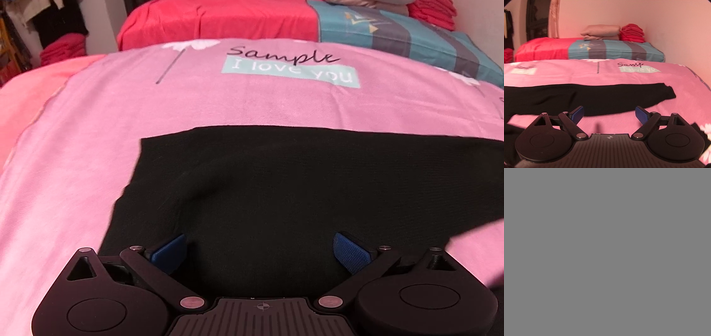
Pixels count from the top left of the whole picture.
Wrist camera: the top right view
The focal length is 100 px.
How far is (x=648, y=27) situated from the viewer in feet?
3.828

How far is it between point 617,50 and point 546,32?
60.68 inches

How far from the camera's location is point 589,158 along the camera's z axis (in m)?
0.038

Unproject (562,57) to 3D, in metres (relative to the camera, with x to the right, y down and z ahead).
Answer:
(-0.445, -0.247, 0.804)

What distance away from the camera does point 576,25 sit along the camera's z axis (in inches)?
46.98

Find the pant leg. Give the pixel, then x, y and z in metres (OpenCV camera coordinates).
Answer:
[607, 95], at (-0.006, 0.031, 0.259)

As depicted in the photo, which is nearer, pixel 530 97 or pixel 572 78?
pixel 530 97

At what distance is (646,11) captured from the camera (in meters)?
1.087

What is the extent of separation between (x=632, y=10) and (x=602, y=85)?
1390 mm

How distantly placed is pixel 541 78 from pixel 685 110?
516mm

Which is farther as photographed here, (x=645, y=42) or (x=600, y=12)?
(x=645, y=42)

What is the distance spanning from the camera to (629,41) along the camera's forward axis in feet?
3.755

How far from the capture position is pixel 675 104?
0.761ft

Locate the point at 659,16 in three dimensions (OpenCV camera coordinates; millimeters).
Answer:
(614, -835, 850)

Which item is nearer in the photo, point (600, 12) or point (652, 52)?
point (652, 52)

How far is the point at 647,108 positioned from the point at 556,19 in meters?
1.655

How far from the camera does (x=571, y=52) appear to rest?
796mm

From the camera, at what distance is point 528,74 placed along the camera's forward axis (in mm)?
331
